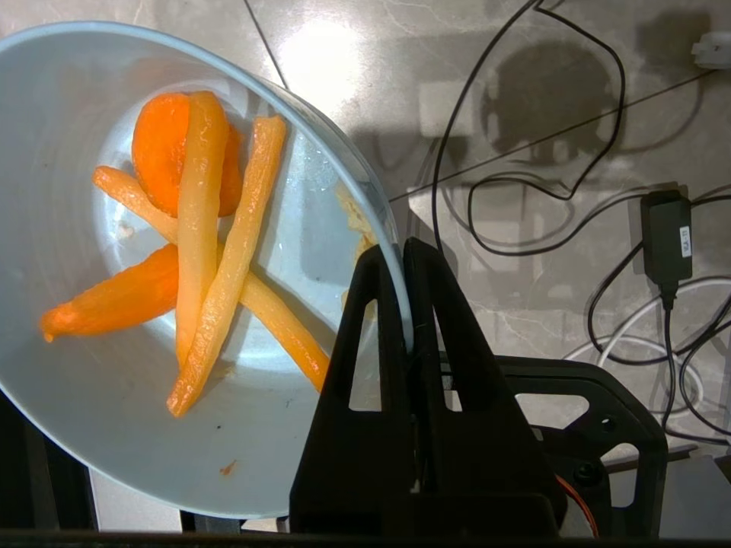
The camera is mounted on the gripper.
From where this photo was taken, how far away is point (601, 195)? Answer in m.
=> ~0.639 m
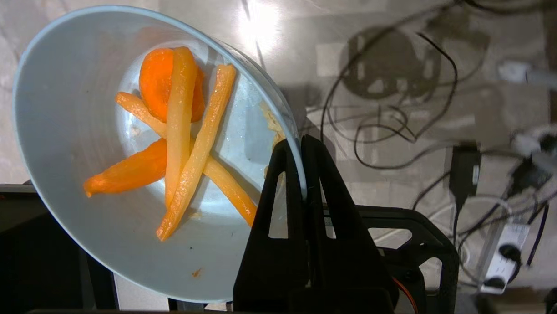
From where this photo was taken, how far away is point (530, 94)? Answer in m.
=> ~0.596 m
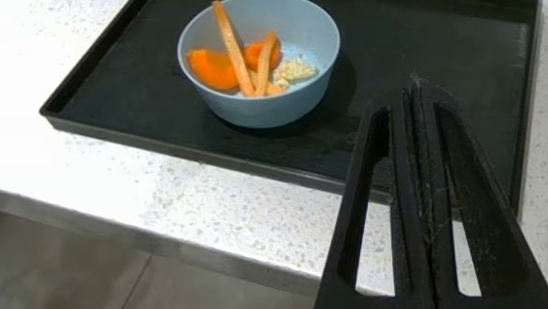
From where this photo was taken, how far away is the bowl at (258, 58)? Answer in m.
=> ~0.477 m
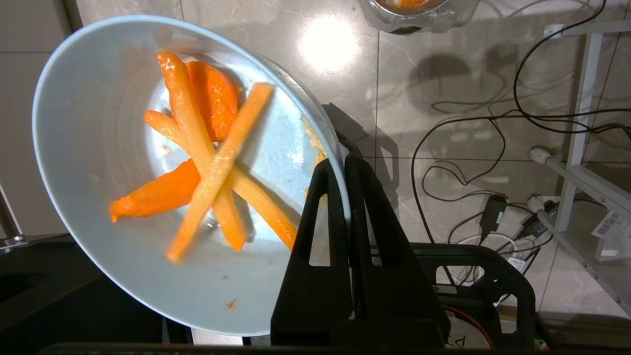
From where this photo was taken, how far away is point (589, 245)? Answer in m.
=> ~0.793 m
